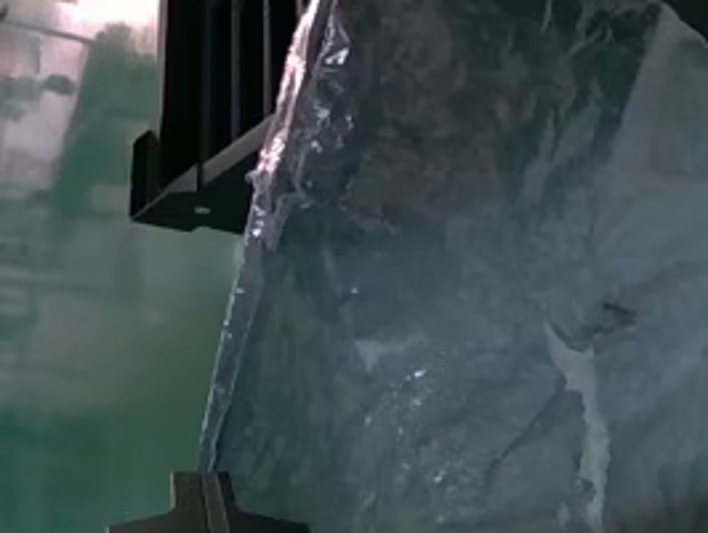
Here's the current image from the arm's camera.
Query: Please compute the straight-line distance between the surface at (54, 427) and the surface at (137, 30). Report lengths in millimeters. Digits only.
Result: 1369
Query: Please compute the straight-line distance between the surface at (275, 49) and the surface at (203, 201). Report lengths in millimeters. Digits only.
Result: 102
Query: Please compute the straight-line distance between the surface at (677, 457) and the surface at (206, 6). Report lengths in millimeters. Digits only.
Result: 523
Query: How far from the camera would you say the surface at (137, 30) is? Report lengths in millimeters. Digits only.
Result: 3451
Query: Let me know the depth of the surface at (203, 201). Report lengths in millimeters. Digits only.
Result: 637
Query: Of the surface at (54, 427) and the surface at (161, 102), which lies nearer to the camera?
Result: surface at (161, 102)
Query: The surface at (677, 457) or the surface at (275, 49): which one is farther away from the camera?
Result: surface at (275, 49)
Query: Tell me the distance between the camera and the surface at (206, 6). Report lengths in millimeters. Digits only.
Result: 711
